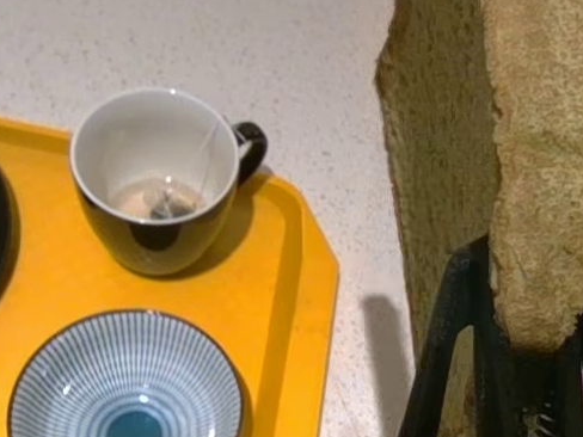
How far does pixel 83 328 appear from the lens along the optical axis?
42.6 cm

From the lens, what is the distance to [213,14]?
0.62 m

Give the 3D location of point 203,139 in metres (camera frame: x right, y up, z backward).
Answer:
(-0.049, 0.045, -0.471)

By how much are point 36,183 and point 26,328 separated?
0.10 meters

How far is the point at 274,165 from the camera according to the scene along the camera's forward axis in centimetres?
55.7

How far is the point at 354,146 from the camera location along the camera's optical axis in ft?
1.88

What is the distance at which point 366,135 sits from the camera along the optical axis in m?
0.58

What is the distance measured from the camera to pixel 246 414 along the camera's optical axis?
460 millimetres

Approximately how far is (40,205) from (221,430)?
0.19 metres

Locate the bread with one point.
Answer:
(513, 87)

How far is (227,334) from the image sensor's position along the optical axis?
491 millimetres

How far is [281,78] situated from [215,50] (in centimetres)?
5.1

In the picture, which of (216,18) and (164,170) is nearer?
(164,170)

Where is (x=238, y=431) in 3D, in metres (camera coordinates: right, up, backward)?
(-0.029, -0.115, -0.413)

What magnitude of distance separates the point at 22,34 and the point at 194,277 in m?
0.22

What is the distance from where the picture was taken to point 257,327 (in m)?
0.50

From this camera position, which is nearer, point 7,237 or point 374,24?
point 7,237

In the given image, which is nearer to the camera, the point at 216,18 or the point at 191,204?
the point at 191,204
